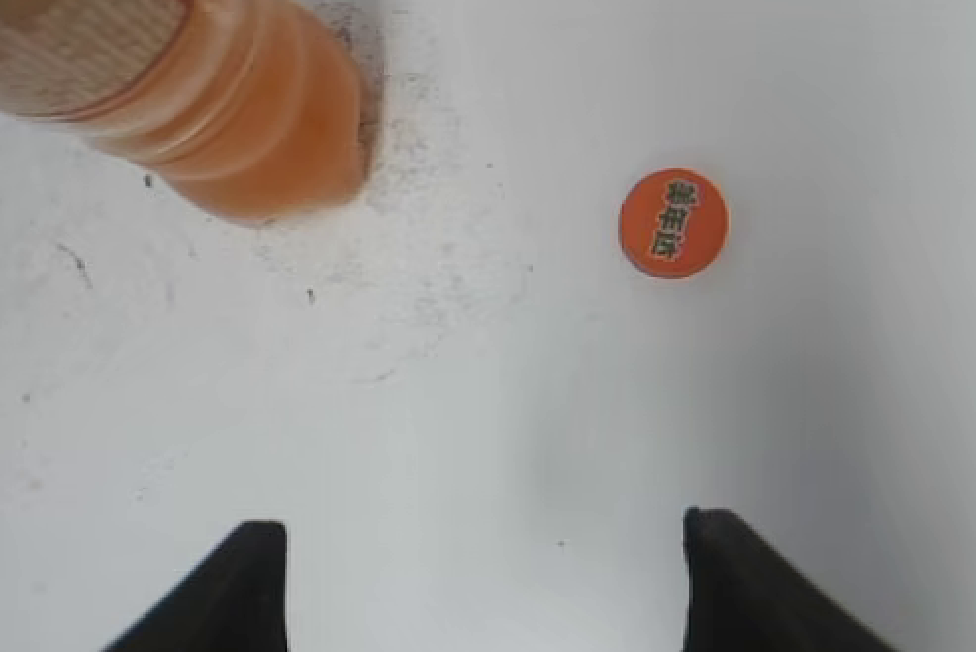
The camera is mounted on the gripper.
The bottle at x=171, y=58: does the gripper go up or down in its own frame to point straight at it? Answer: up
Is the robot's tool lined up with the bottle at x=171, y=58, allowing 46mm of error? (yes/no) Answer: No
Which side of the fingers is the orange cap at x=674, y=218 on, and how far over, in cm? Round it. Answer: 5 right
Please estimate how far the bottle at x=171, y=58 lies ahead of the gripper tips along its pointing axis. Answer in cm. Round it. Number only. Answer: 10
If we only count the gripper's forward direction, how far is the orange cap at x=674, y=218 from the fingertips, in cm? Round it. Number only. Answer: 15
